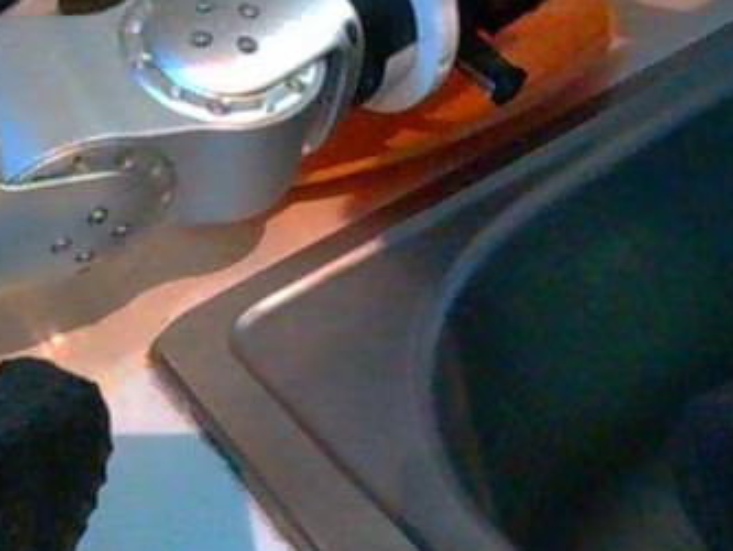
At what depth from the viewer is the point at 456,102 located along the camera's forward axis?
308 millimetres

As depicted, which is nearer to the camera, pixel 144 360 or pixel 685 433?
pixel 685 433

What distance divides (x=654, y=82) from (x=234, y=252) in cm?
17.0

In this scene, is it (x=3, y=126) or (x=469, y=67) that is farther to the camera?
(x=469, y=67)

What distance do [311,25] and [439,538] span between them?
13.5 cm

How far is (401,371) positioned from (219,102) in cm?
8.5

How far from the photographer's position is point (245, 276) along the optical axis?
0.302m

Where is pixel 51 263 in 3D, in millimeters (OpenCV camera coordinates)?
(-79, -3, 219)

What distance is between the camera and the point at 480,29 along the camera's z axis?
27.9 centimetres

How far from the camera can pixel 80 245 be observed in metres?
0.220

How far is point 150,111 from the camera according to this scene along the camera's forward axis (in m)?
0.215

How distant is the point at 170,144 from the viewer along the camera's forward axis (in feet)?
0.712

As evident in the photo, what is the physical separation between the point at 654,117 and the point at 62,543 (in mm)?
281

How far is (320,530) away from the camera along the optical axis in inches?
7.71

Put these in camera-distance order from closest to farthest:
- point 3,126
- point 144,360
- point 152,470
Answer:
point 3,126 < point 152,470 < point 144,360

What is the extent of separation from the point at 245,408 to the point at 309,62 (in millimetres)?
94

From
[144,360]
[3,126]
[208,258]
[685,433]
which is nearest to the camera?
[685,433]

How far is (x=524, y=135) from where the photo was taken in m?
0.328

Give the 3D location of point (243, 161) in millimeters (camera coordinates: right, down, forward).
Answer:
(-33, -30, 233)

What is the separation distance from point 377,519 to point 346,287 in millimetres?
95

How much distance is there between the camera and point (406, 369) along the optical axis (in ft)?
0.787

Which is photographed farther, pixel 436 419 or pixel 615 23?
pixel 615 23

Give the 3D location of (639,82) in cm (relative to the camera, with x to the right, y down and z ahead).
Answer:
(10.3, -7.3, 34.3)
